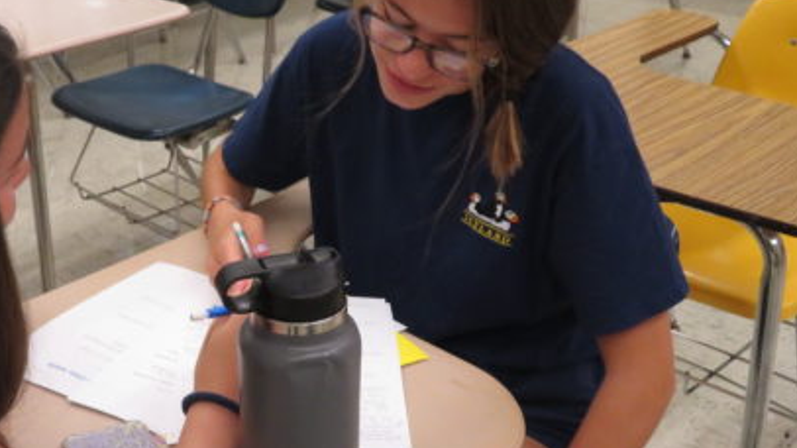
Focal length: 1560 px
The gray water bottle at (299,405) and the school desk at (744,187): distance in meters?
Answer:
0.94 metres.
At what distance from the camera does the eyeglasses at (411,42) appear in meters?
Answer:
1.59 metres.
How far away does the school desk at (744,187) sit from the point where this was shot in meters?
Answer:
1.90 metres.
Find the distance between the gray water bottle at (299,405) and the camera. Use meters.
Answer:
1.18 metres.
